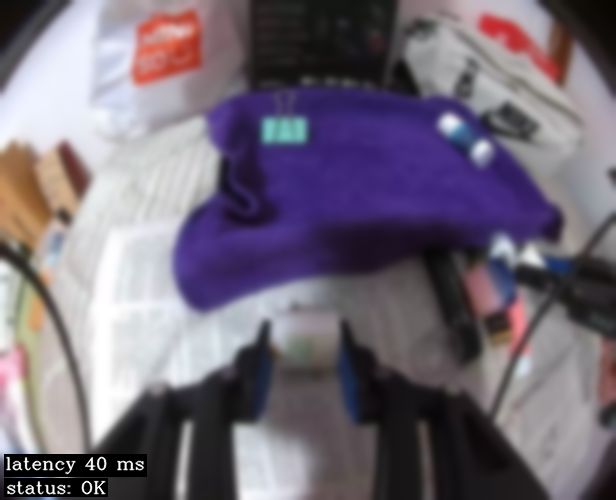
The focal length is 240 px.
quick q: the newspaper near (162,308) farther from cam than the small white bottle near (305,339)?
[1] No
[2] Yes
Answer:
2
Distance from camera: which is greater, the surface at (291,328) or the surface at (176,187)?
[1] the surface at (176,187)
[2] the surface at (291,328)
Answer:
1
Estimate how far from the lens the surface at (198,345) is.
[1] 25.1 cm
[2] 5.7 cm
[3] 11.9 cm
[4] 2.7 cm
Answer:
3
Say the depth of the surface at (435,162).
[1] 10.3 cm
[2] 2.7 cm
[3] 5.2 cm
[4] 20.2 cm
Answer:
4
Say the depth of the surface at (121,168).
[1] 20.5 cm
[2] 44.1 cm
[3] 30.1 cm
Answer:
1
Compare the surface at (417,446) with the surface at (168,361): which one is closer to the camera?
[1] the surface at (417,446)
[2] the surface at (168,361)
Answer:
1
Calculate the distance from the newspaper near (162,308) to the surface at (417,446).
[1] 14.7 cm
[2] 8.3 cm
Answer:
1
